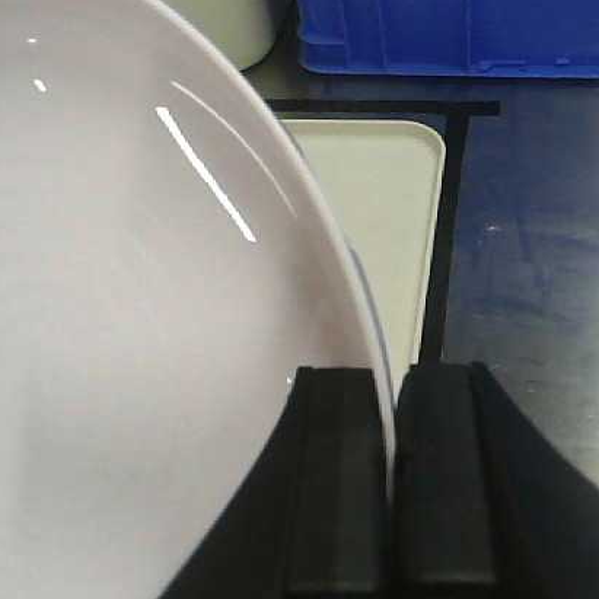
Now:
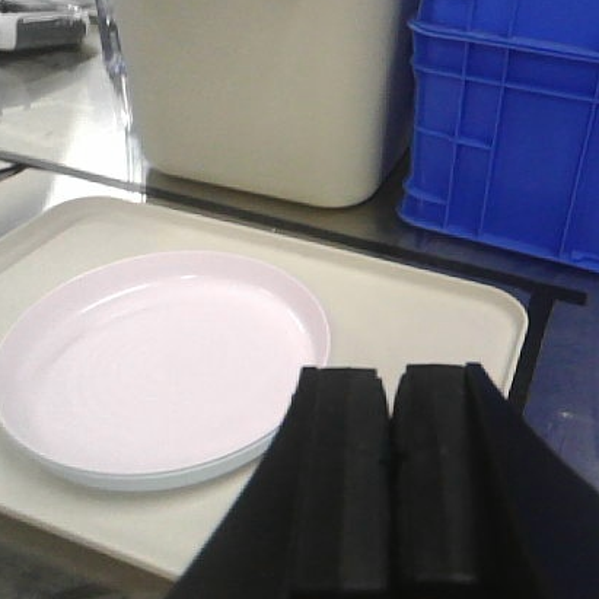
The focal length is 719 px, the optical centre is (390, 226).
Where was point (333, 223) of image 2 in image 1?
hidden
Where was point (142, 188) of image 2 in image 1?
hidden
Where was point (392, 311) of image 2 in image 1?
[314, 169]
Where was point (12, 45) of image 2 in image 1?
out of view
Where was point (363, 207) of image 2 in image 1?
[264, 65]
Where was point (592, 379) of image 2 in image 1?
[514, 188]
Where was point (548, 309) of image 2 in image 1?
[465, 128]
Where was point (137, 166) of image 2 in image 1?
hidden
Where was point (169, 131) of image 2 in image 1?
hidden
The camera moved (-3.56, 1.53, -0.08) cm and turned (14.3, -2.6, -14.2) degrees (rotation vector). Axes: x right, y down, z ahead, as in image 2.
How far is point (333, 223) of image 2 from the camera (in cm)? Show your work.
Match in image 1: hidden, so can't triangulate
Estimated depth ≈ 59.0 cm
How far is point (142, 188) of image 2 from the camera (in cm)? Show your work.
Match in image 1: hidden, so can't triangulate
Estimated depth ≈ 62.5 cm
